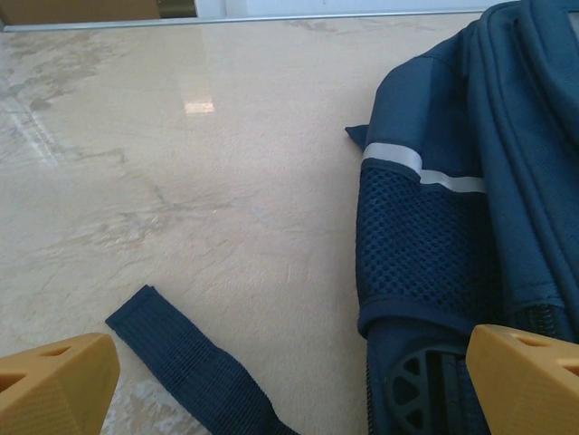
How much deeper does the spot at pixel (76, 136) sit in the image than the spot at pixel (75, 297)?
7.9cm
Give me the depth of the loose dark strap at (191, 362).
14.9cm
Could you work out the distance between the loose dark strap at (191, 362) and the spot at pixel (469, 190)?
14.5cm
